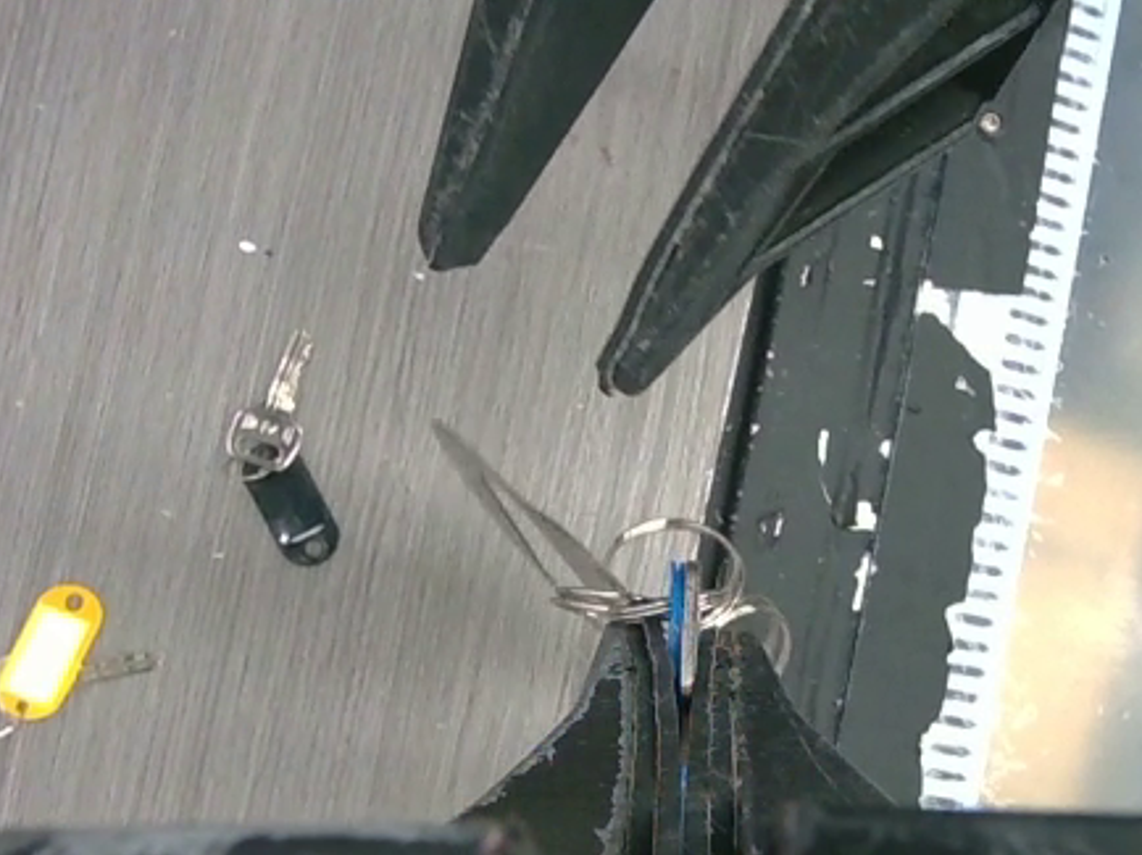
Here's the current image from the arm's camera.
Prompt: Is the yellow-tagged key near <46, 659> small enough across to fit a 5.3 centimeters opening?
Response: Yes.

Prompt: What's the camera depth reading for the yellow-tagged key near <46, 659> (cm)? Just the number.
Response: 35.7

